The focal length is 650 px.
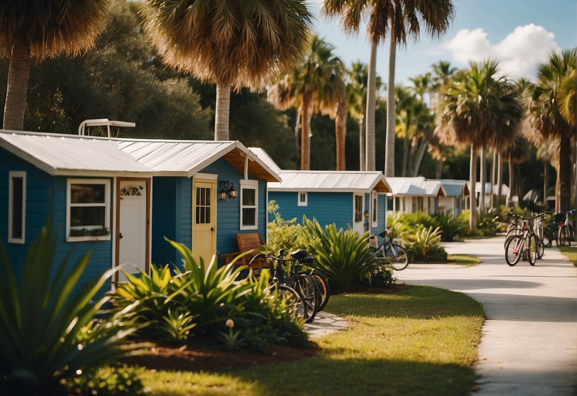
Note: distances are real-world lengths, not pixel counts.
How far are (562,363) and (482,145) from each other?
28.7 metres

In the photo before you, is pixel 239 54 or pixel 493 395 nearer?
pixel 493 395

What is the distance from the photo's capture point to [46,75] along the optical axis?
28672mm

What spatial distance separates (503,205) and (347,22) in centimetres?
3191

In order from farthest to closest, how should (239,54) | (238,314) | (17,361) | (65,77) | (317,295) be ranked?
(65,77) → (239,54) → (317,295) → (238,314) → (17,361)

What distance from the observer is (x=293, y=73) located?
34219 millimetres

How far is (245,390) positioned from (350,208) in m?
17.0

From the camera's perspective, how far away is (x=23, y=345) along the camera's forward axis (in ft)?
18.4

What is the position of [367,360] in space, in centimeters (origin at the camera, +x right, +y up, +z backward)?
(89, -183, -737)

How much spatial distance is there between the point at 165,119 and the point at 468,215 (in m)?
22.0

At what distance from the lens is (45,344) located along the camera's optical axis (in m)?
5.66

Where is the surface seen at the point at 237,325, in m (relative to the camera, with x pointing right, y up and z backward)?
(-0.60, -1.48, -7.59)

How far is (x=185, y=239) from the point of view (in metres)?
13.6

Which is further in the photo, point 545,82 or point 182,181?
point 545,82

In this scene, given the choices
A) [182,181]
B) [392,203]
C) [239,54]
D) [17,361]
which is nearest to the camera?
[17,361]

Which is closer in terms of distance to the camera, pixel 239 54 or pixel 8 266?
pixel 8 266

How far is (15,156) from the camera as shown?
10.4 m

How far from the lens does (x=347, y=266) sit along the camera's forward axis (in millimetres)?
13703

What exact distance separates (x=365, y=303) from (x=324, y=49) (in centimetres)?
2389

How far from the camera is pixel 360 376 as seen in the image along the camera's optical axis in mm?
6617

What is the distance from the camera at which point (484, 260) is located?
906 inches

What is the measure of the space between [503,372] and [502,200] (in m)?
62.3

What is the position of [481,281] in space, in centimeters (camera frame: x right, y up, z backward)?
(481, -208, -1628)
